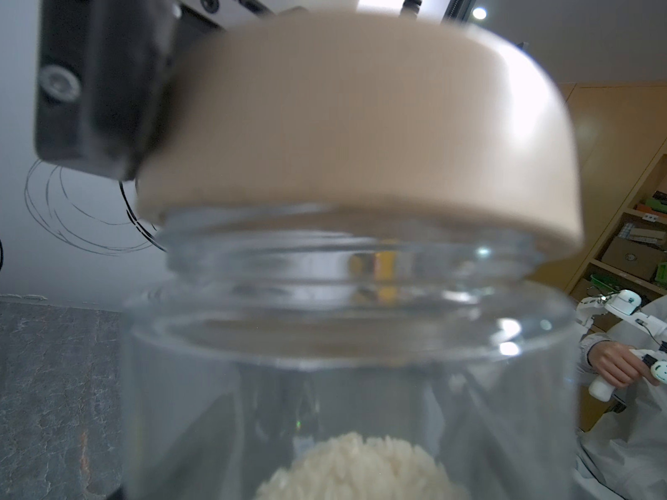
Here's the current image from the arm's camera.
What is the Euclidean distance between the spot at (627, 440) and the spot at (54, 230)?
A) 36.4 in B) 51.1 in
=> B
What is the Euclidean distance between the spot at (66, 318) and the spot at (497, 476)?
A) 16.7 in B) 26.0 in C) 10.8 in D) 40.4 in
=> B
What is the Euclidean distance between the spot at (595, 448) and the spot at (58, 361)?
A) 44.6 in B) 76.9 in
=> A
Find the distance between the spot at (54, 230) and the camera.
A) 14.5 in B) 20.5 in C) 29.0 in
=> B
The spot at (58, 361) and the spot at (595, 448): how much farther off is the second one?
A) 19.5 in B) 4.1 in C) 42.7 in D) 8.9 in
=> D
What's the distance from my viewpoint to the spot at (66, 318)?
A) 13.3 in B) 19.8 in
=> B
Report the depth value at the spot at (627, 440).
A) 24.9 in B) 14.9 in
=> A
